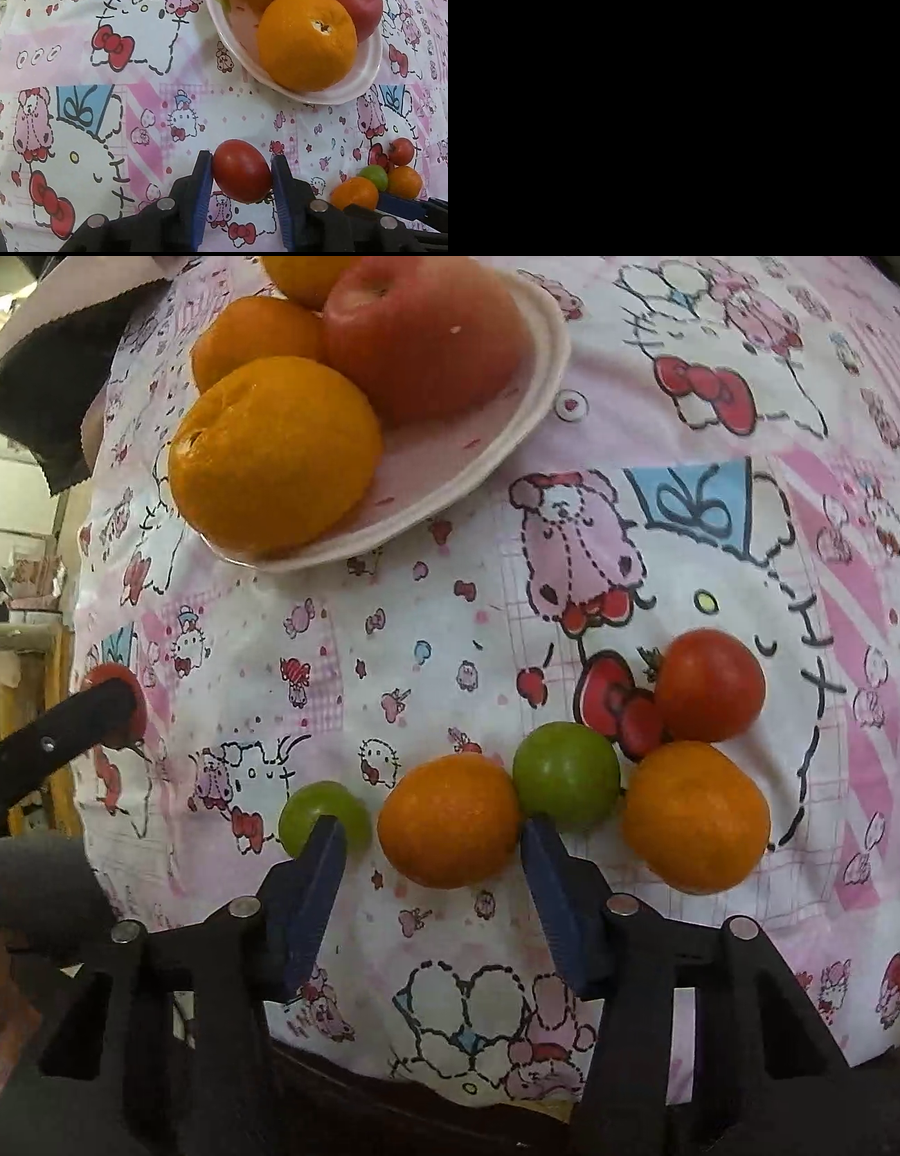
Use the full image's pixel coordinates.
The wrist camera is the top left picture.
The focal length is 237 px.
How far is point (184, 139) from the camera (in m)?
0.176
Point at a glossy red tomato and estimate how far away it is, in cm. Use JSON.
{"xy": [241, 169], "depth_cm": 10.8}
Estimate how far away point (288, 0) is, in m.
0.154
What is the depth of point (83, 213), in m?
0.140
